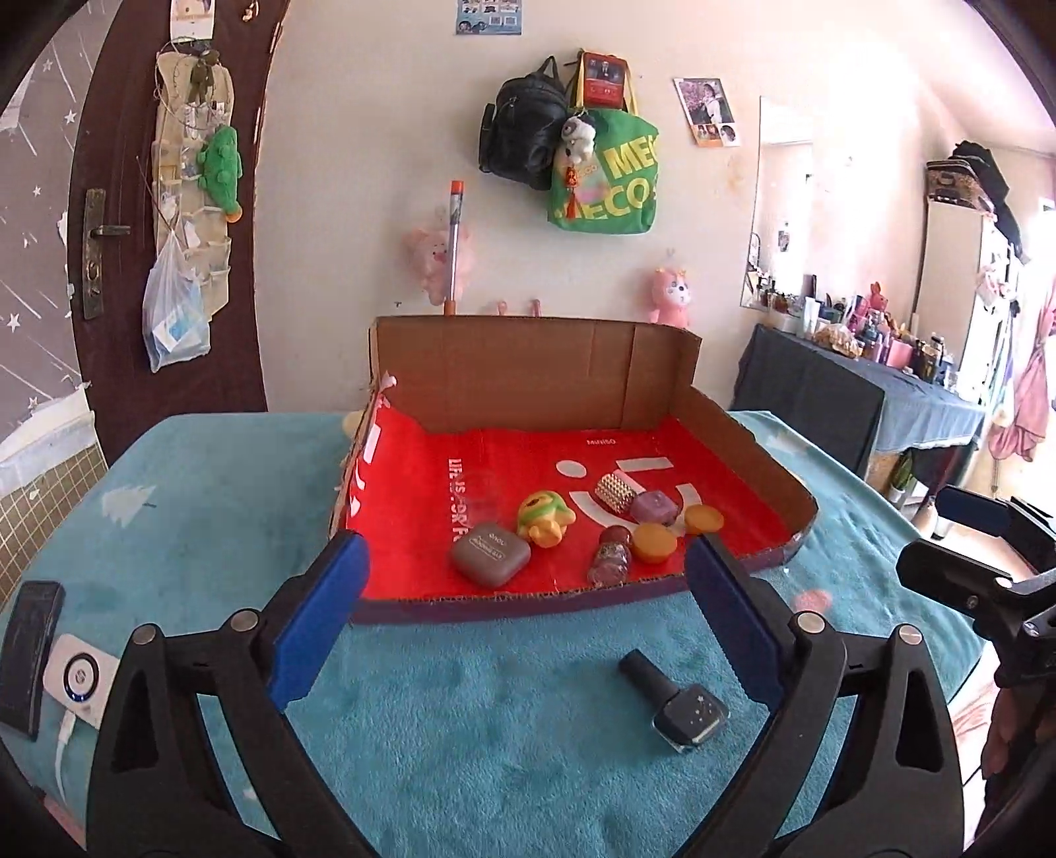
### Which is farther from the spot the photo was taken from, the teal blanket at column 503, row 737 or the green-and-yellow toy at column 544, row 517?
The green-and-yellow toy

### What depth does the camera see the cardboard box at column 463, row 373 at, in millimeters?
Roughly 433 millimeters

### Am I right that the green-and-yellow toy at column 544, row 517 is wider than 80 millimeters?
No

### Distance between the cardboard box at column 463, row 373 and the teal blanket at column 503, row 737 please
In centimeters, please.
Roughly 34.8 centimeters

